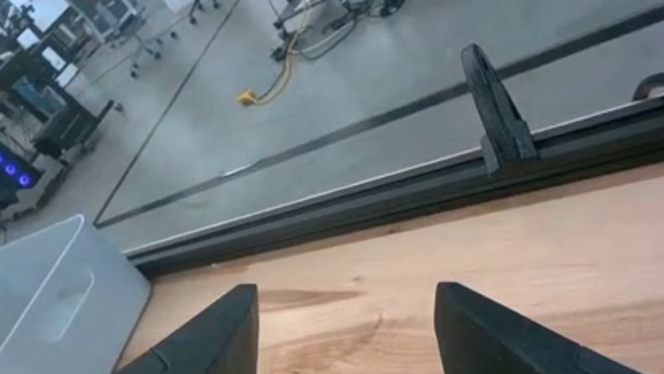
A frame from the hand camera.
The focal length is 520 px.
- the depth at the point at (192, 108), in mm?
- About 3519 mm
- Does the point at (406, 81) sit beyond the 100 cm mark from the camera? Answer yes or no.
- Yes
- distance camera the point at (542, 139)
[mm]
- About 262 mm
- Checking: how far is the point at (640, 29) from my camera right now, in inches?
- About 61.9 in
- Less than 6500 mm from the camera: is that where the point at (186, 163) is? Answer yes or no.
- Yes
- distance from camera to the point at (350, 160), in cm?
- About 199.8 cm
